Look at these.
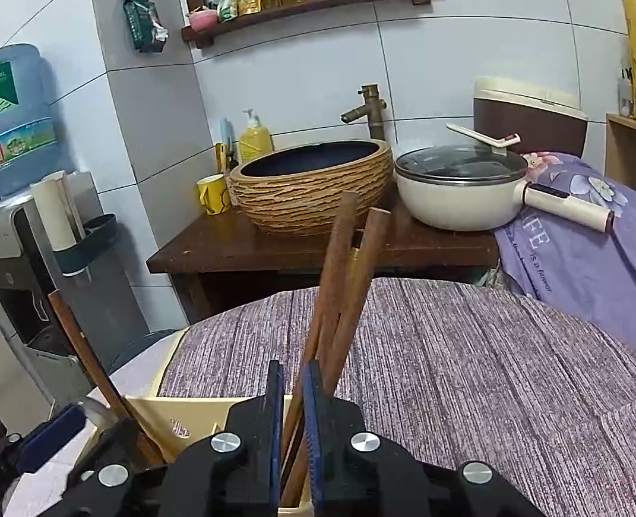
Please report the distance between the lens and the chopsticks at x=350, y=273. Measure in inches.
6.4 in
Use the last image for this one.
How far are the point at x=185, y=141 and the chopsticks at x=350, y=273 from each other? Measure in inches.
39.3 in
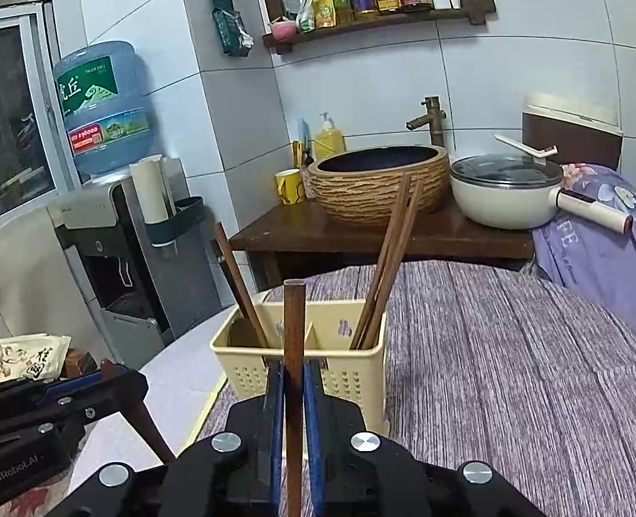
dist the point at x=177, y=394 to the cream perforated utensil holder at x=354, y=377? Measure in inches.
12.0 in
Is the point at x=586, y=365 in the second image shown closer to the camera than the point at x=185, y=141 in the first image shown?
yes
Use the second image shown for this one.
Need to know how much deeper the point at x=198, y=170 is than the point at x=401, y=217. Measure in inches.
29.2 in
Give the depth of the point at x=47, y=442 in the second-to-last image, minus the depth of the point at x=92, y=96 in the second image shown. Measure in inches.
-25.4 in
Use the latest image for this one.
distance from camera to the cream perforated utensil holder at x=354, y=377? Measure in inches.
10.4 in
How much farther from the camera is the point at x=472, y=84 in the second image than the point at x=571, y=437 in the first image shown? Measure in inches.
28.2 in
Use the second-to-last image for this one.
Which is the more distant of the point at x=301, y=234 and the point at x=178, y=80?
the point at x=178, y=80
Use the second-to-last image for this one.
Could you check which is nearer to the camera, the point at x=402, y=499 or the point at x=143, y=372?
the point at x=402, y=499
